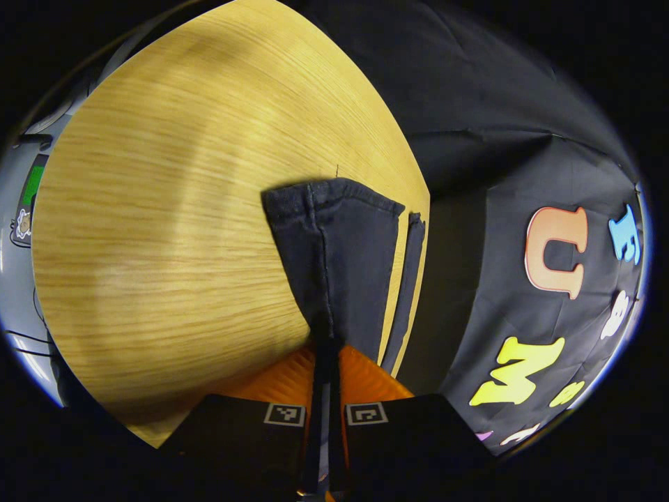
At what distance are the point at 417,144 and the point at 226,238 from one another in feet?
2.384

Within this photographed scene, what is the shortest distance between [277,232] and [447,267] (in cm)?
60.7

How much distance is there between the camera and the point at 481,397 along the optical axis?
1.487ft

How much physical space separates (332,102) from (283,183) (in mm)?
77

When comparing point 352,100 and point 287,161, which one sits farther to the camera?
point 352,100

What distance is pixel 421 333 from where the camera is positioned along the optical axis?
1.995 feet

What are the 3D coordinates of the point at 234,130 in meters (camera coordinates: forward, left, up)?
(0.065, 0.036, 0.050)

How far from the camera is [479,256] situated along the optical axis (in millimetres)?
526

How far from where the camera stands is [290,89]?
0.080 m

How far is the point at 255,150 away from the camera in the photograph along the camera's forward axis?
76 millimetres

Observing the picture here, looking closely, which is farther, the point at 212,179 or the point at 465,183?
the point at 465,183

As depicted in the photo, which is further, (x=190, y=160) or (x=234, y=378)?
(x=234, y=378)

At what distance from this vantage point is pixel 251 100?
0.065m

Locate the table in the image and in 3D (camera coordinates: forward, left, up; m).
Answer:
(162, 230), at (0.051, 0.051, 0.007)

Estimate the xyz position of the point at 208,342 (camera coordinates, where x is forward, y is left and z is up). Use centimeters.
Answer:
(6.9, 4.8, -4.0)

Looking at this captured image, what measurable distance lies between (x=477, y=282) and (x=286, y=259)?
602 millimetres

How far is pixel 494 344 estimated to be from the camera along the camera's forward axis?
0.474 meters

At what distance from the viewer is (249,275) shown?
0.085 metres

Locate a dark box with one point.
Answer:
[25, 209]
